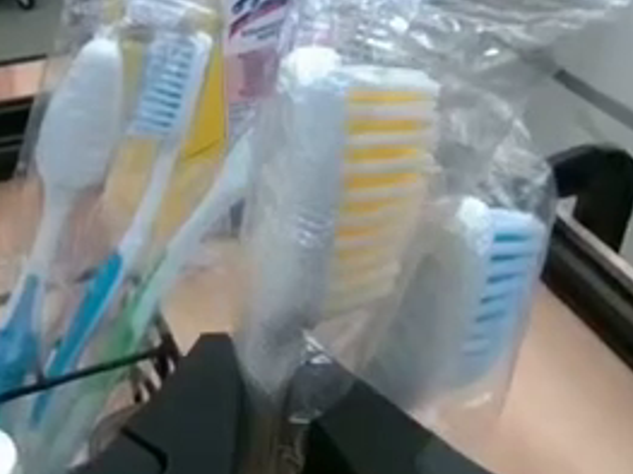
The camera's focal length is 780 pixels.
Question: how far away is the surface at (595, 169) from the camera in this shot
Answer: around 0.423 m

Question: What's the depth to the surface at (15, 176)?
Answer: around 0.461 m

Question: Which is at less depth: the surface at (304, 292) or the surface at (54, 439)?
Answer: the surface at (304, 292)

Question: how far between the surface at (304, 292) and the surface at (571, 398)
Answer: around 0.279 m

Question: Which one is closer up, the surface at (191, 403) or the surface at (99, 104)?
Answer: the surface at (191, 403)

